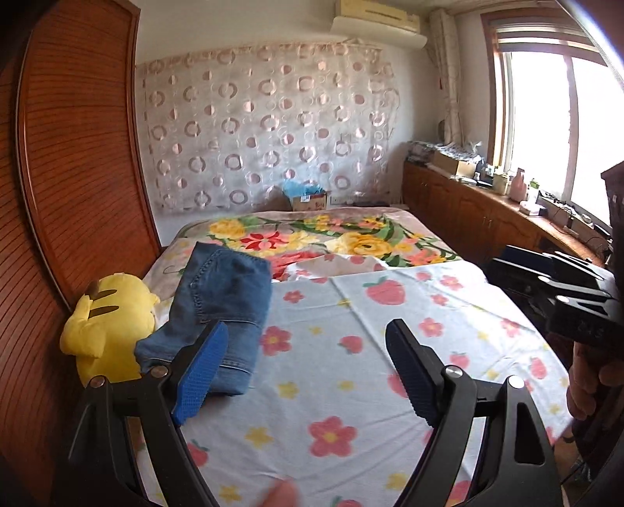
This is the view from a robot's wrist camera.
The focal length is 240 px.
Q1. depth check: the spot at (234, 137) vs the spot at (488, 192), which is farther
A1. spot at (234, 137)

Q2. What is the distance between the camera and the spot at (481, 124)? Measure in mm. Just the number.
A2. 1341

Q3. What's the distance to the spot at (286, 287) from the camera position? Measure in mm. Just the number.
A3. 435

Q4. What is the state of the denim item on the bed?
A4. The denim item is folded.

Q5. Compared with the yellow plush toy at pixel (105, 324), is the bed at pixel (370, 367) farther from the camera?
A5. No

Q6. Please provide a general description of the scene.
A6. The photo shows a bedroom with a bed covered in floral and strawberry-patterned bedding, on which a denim item and a yellow plush toy rest. A wooden cabinet holding various items stands beneath a bright window on the right, and an air conditioner is mounted high on the far wall. Black gripper jaws extend into the foreground, and part of a person's hand is visible at the right edge.

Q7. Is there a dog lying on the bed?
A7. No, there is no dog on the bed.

